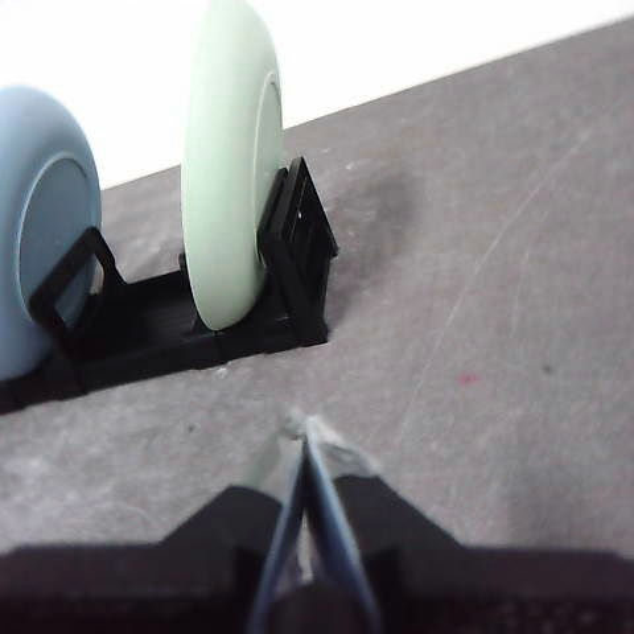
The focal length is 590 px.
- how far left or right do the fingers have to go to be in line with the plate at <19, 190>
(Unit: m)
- It's 0.167 m left.
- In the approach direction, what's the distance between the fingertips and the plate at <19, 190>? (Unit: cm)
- Still 23.7 cm.
